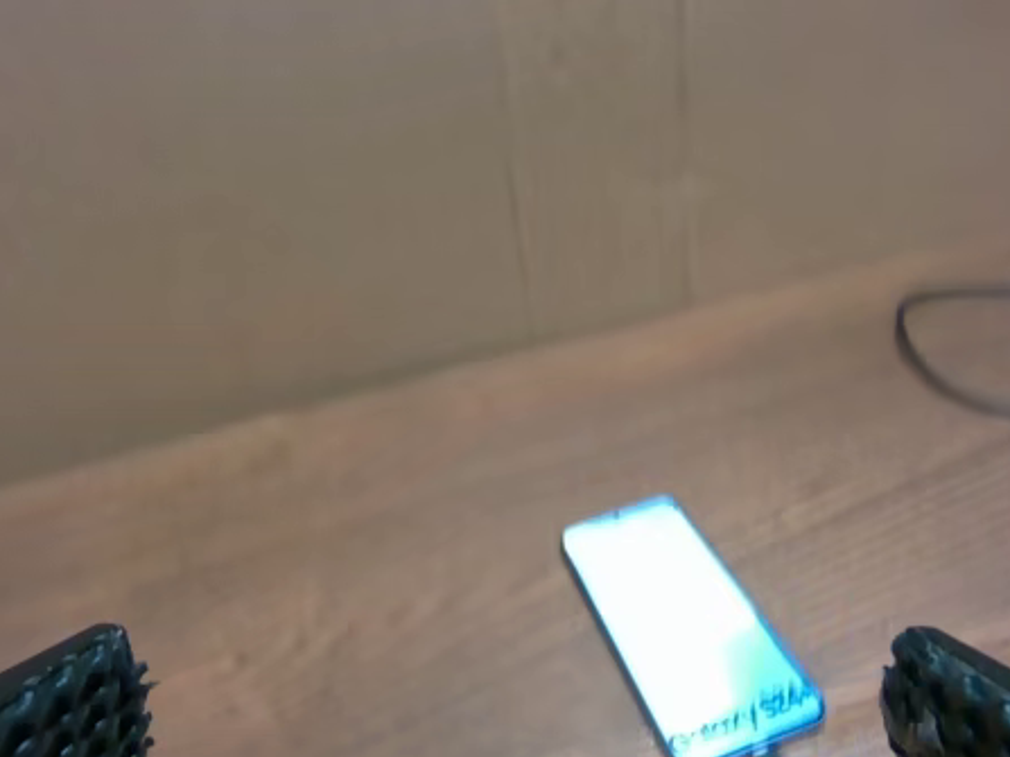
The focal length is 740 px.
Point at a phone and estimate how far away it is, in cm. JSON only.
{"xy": [730, 699], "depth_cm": 34.2}
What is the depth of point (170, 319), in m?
0.598
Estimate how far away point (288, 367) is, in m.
0.639
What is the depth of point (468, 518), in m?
0.486
